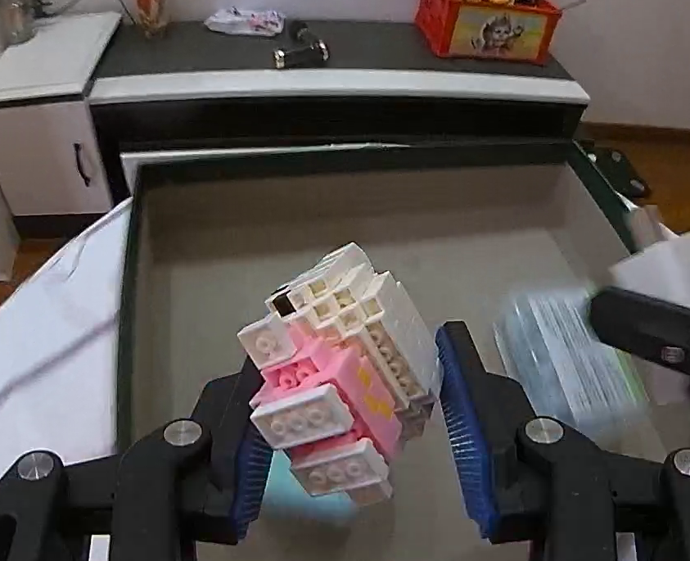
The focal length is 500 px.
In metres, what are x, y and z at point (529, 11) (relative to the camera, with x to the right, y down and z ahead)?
(0.459, -0.653, 1.057)

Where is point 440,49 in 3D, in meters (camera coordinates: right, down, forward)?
(0.235, -0.560, 1.126)

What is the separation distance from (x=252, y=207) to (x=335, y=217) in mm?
53

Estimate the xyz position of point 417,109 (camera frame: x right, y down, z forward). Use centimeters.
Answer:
(16.1, -37.9, 107.1)

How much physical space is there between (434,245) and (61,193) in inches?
42.17

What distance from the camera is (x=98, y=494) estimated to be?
7.0 cm

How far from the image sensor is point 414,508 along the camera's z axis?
0.696ft

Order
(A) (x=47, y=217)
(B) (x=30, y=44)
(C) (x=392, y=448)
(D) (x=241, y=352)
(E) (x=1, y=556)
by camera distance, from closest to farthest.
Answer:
1. (E) (x=1, y=556)
2. (C) (x=392, y=448)
3. (D) (x=241, y=352)
4. (B) (x=30, y=44)
5. (A) (x=47, y=217)

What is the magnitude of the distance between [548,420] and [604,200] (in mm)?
254

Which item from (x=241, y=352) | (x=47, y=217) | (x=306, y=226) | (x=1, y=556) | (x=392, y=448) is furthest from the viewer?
(x=47, y=217)

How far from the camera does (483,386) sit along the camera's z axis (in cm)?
9.4

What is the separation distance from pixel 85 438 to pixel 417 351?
7.54 inches

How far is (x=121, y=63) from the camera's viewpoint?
988 millimetres

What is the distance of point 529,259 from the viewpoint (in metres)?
0.31

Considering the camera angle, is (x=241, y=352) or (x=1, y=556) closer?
(x=1, y=556)

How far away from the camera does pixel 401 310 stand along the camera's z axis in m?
0.10

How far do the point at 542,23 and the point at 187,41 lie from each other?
0.89 metres

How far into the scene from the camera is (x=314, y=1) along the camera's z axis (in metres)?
1.17

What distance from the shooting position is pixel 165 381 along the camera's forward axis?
237 millimetres

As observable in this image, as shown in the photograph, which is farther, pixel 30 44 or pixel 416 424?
pixel 30 44

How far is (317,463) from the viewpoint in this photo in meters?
0.09

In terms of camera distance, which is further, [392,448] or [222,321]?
[222,321]

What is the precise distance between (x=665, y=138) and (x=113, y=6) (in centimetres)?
211.9
